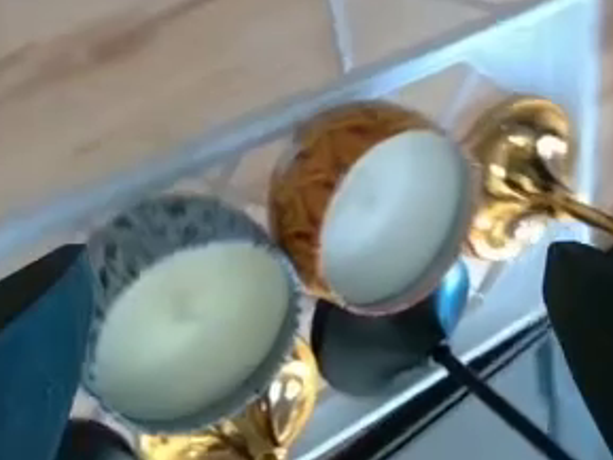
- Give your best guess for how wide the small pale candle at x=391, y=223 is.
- 0.056 m
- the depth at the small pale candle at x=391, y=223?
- 0.205 m
